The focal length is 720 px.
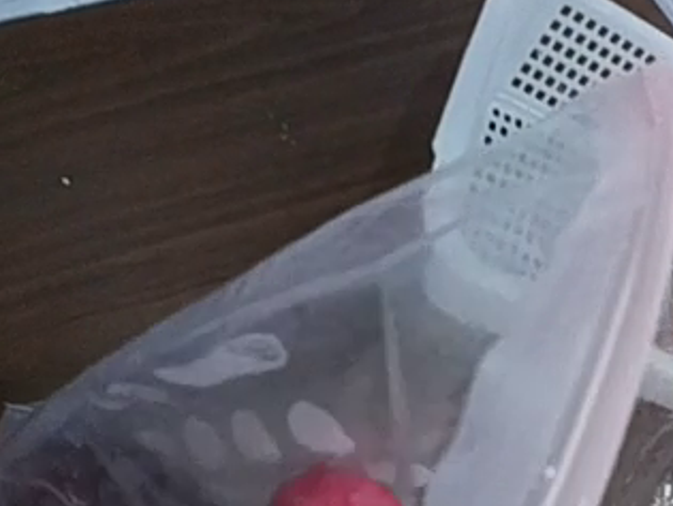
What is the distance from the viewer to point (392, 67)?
51.5cm

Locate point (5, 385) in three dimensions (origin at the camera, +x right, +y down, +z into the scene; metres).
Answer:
(-0.173, 0.064, 0.343)

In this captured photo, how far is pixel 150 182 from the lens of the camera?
16.43 inches

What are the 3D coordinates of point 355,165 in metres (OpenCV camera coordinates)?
(0.012, -0.056, 0.465)

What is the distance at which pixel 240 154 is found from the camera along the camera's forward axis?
44.3cm

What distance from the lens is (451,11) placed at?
564 millimetres

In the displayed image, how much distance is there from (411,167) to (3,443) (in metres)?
0.303

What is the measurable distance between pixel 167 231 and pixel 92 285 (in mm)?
54

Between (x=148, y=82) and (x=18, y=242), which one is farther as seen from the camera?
(x=148, y=82)

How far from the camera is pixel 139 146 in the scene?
427 mm

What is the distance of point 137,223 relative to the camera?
1.324ft

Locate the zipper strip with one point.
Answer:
(633, 295)

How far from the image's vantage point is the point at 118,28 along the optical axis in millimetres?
463

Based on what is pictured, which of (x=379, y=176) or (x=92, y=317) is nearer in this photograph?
(x=92, y=317)

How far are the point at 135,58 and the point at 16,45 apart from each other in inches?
3.24

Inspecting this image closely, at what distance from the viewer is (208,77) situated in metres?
0.463

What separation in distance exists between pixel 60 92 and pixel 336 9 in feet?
0.703
